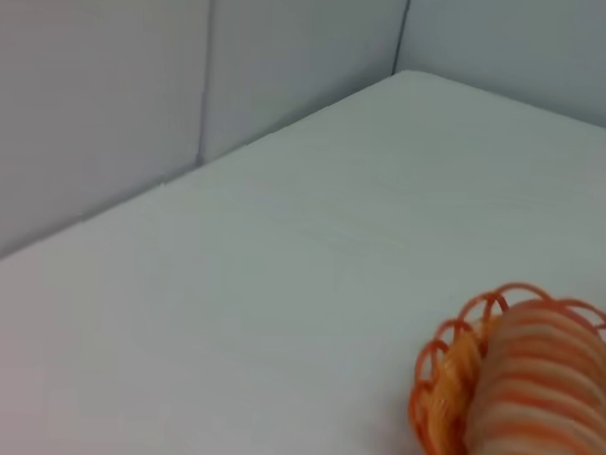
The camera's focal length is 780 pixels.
Looking at this photo, is pixel 577,104 or pixel 291,354 farther from where the picture was taken?
pixel 577,104

distance from camera to pixel 540,28? No need to be exact.
80 cm

is pixel 236,103 behind pixel 473,24 depth-wise
no

Depth reading at pixel 269,51? No need to be exact.
62 cm

Is the gap between the camera and pixel 575,149 smaller than 100 cm?
yes

